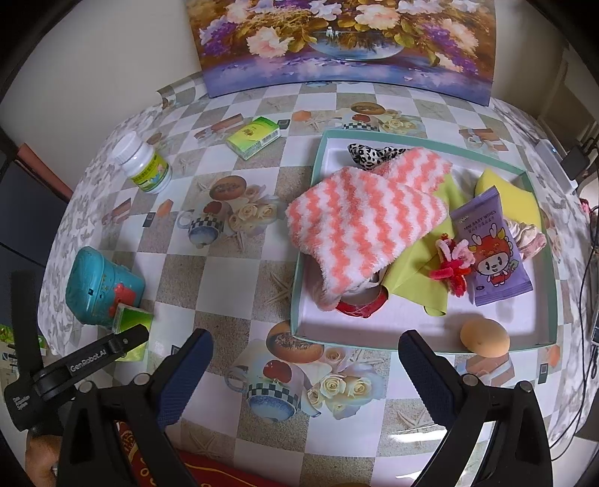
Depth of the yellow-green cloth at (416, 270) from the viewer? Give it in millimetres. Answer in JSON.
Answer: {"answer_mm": 199}
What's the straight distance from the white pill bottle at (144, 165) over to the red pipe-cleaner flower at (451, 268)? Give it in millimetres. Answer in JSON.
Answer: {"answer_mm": 385}
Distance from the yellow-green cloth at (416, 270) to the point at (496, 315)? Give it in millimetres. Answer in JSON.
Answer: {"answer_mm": 108}
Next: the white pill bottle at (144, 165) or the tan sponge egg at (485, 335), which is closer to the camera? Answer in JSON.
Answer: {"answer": "tan sponge egg"}
